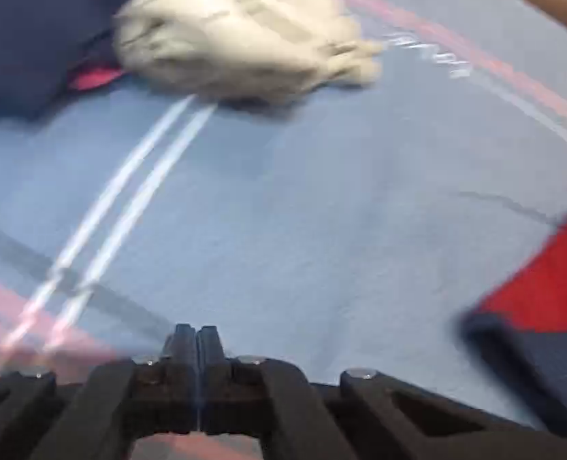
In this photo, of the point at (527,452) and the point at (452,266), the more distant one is the point at (452,266).
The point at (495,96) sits 36.6 centimeters from the camera.
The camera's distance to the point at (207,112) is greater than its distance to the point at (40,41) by 4.2 centimeters.
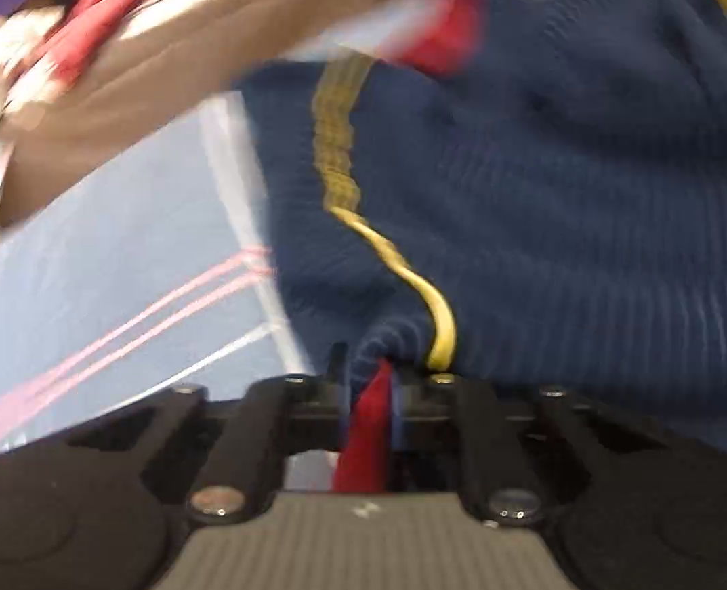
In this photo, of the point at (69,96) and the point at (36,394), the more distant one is the point at (69,96).
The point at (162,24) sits 81.3 centimeters from the camera.
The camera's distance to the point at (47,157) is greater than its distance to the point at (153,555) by 84.1 centimeters.
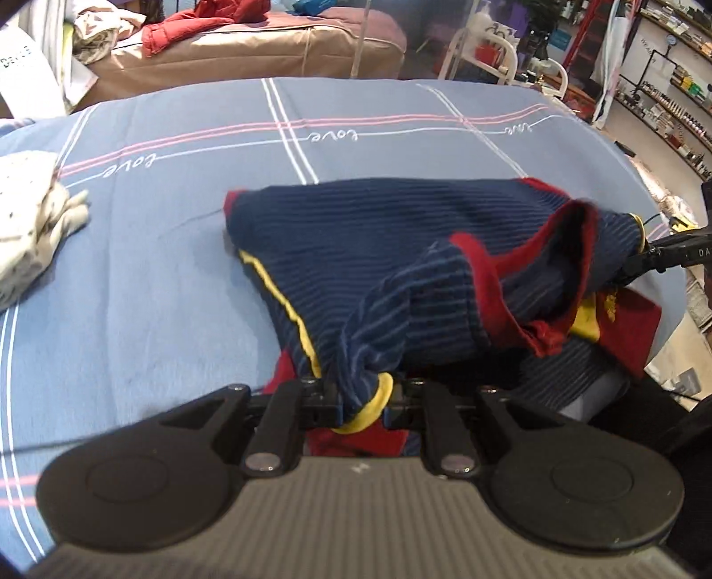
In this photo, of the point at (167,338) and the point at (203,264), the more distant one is the point at (203,264).
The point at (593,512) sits 3.7 centimeters from the camera.
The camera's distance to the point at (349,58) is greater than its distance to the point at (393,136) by 66.6 centimeters.
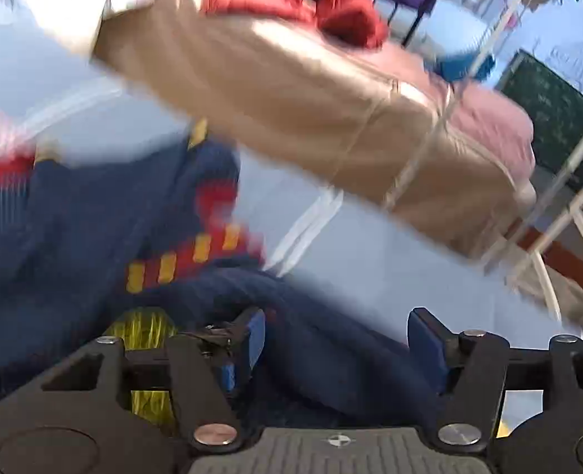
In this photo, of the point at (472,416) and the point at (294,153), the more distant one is the point at (294,153).
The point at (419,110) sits 106.3 centimeters from the camera.
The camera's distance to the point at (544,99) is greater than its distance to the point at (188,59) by 160.1 centimeters.
